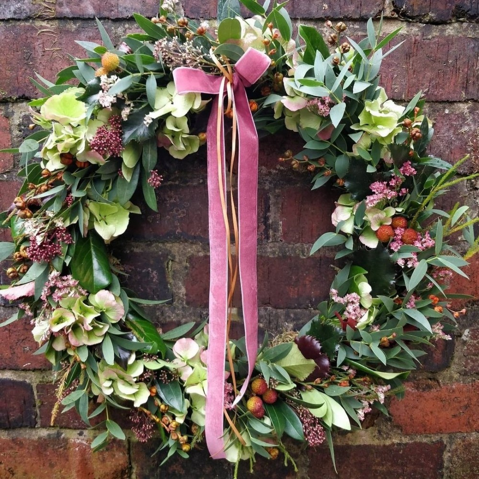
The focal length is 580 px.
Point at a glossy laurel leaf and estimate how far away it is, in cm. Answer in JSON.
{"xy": [91, 263], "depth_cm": 59.1}
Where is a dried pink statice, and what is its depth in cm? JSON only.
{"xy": [108, 138], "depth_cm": 55.9}
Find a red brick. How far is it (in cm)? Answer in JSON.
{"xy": [271, 281], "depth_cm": 64.4}
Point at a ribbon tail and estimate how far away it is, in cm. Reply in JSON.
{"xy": [216, 294], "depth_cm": 57.7}
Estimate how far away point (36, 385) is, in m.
0.658
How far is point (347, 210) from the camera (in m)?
0.600
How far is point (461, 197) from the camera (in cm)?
63.5
